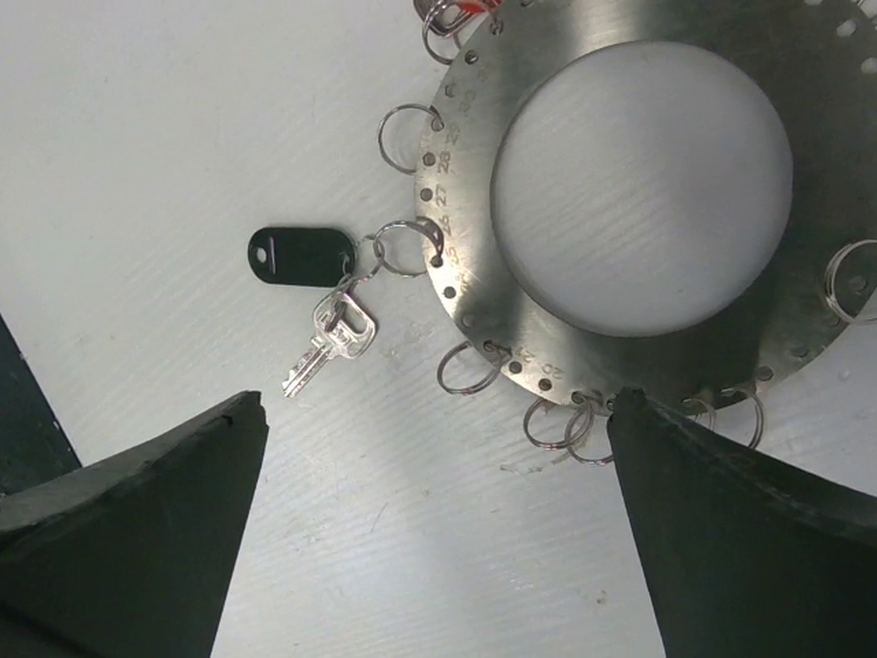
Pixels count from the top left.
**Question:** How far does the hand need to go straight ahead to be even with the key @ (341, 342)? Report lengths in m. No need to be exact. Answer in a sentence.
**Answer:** Moving straight along its axis, the tool tip reaches the level of the key @ (341, 342) after 0.06 m.

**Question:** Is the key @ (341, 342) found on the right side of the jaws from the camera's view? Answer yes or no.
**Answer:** No.

